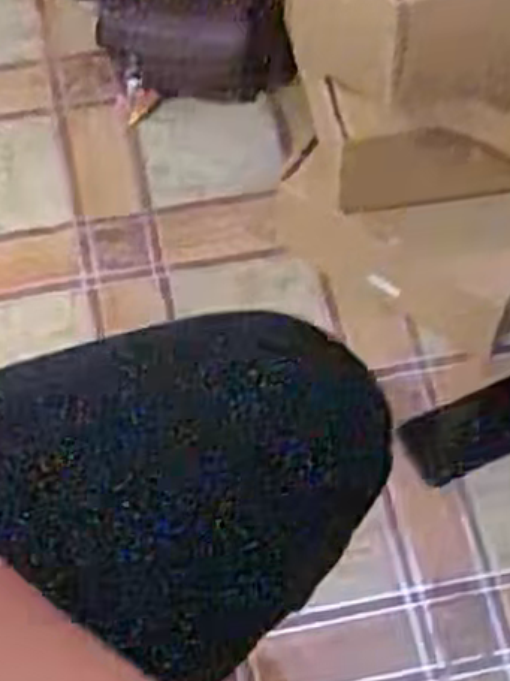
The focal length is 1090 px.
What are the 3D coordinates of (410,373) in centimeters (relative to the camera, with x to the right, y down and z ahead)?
(15.6, 3.5, 109.3)

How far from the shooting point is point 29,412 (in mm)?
494

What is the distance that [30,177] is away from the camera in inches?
51.00

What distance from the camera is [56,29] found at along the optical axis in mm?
1371

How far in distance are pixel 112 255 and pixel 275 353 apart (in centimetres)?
68.9

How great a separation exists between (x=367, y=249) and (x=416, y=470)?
232 millimetres

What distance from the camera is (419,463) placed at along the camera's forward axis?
1074mm

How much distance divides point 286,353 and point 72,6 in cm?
97.3

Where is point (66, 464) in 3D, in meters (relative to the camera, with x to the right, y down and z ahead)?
(-0.087, 0.058, 0.504)

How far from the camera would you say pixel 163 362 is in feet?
1.67

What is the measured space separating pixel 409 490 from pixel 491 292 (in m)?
0.21

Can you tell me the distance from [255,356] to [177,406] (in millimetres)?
43

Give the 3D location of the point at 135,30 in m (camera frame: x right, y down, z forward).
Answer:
(-0.138, -0.351, 1.341)

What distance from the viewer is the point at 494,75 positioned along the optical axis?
0.88m

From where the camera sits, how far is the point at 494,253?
3.620ft

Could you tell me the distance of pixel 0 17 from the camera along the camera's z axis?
4.601 feet

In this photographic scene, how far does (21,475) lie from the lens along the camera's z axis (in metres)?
0.50
